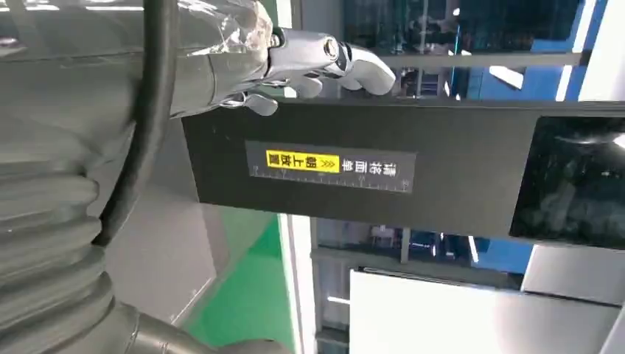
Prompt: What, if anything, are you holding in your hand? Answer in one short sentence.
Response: You don't appear to be holding anything.

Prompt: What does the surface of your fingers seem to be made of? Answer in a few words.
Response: Shiny, silvery metal or metallic-coated plastic

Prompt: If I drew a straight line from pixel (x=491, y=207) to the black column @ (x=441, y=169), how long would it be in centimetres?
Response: 6.9 cm

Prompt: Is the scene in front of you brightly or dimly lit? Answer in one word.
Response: Brightly

